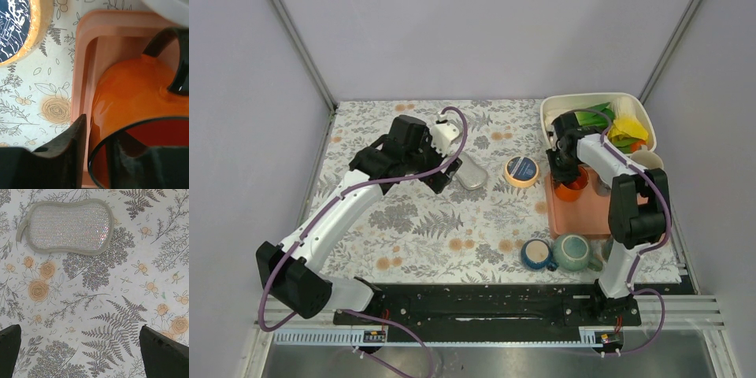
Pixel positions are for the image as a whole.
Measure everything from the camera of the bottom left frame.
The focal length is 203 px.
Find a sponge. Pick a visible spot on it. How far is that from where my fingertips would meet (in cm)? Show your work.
Where the fingertips would meet: at (78, 329), depth: about 14.9 cm
Sponge: at (69, 225), depth: about 34.0 cm
Forward = object depth - fingertip depth = 34.0 - 14.9 = 19.1 cm
Right of the fingertips: about -1.8 cm
Down from the fingertips: about -15.0 cm
Distance = sqrt(forward^2 + right^2 + down^2) = sqrt(19.1^2 + (-1.8)^2 + (-15.0)^2) = 24.4 cm
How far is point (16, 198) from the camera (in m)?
0.368
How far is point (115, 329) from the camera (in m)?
0.357
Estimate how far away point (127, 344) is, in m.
0.356
